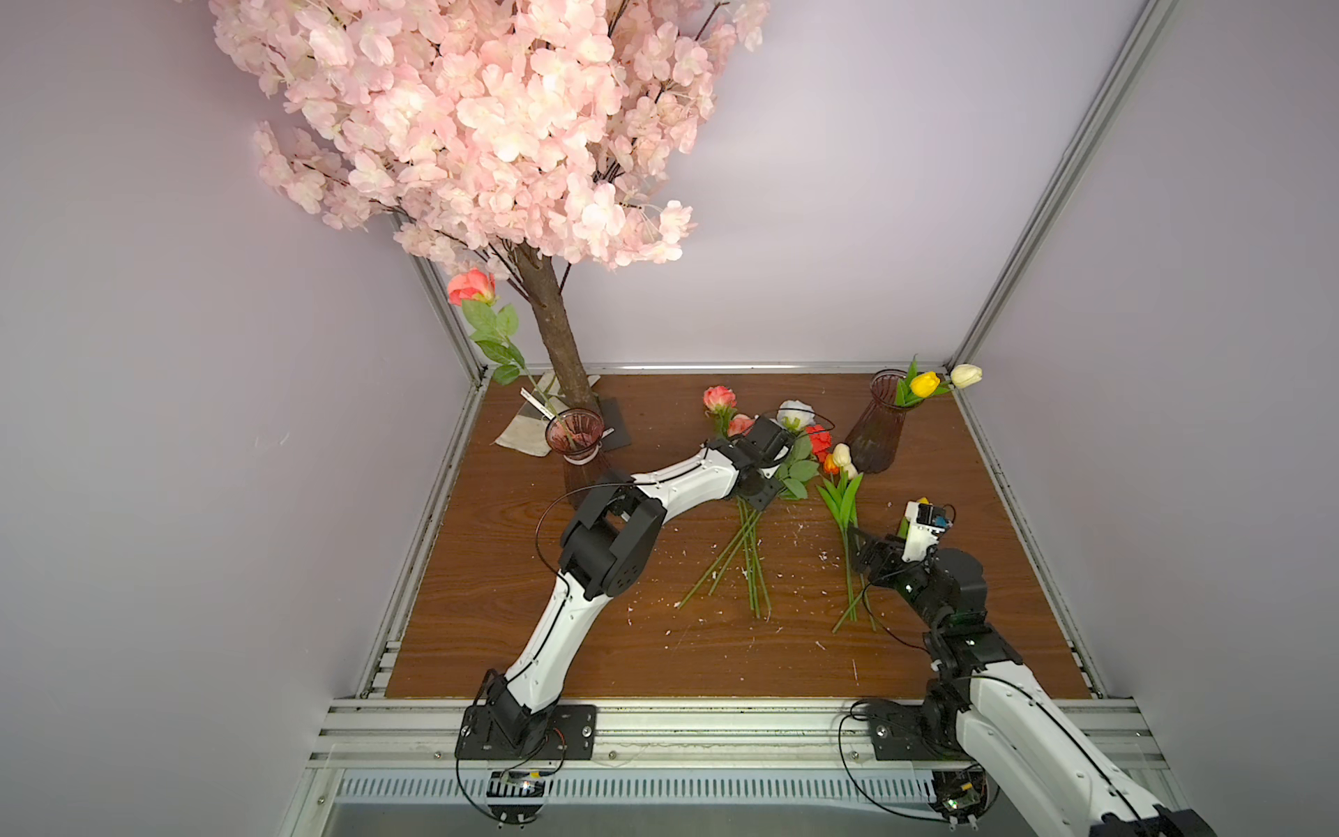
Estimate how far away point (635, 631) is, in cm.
85.0
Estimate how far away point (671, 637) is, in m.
0.842
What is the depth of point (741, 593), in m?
0.885
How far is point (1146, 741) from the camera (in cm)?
74.3
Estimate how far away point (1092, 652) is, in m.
0.858
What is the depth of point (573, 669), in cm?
66.9
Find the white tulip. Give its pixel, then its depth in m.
(964, 375), 0.822 m
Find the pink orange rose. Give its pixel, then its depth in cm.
(492, 326), 78.7 cm
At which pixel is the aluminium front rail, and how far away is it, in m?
(795, 734), 0.760 m
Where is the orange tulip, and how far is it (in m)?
(830, 463), 1.017 m
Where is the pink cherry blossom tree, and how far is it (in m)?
(532, 176), 0.525 m
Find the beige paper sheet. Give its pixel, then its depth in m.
(522, 433), 1.128 m
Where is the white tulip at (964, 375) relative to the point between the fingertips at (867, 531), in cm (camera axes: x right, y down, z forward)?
14.5, -26.2, -3.6
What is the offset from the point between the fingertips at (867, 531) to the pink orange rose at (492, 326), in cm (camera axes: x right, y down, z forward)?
-60.9, -33.6, -7.1
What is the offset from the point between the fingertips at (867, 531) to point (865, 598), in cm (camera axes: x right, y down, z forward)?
0.0, 11.7, 1.3
